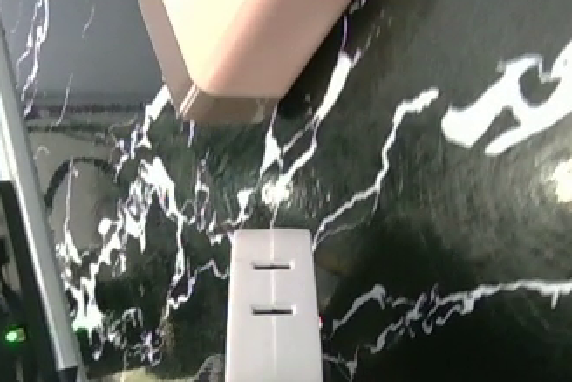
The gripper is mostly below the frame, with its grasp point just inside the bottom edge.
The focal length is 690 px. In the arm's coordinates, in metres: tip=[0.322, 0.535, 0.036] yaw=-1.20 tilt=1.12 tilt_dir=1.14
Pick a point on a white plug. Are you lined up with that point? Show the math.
White plug: at (274, 309)
Going straight down, the gripper lands at: (355, 350)
Error right in the image ≈ 0.014 m (measured parallel to the ground, though from here the point appears left of the landing spot)
Error up in the image ≈ 0.017 m
Image right, in the arm's axes = (cos(yaw), sin(yaw)) = (cos(-1.20), sin(-1.20)) = (0.362, -0.932)
Image up, in the arm's axes = (-sin(yaw), cos(yaw)) = (0.932, 0.362)
Move = error right * image right + error up * image up = 0.014 * (0.362, -0.932) + 0.017 * (0.932, 0.362) = (0.021, -0.007) m
Goal = tip + move = (0.322, 0.535) + (0.021, -0.007) = (0.343, 0.528) m
Length of the move = sqrt(0.021^2 + (-0.007)^2) = 0.022 m
Lined up (within 0.02 m)? 0.022 >= 0.02, so no
